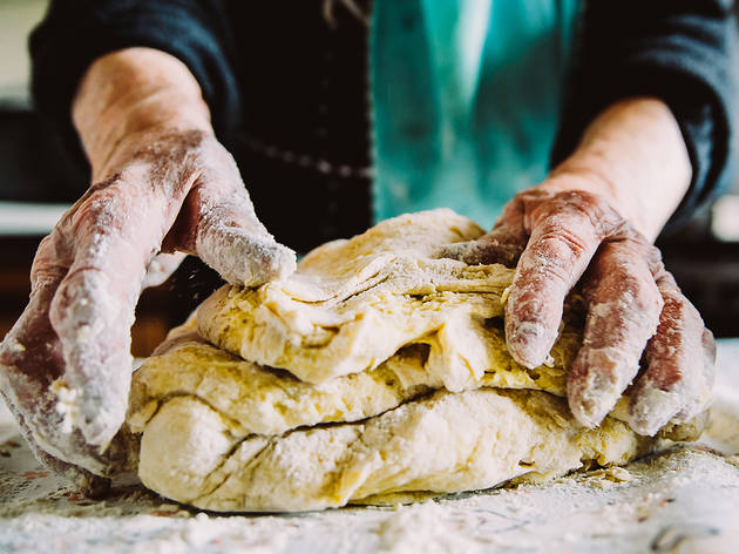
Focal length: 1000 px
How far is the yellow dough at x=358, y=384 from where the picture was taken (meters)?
0.502
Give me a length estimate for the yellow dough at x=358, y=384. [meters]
0.280
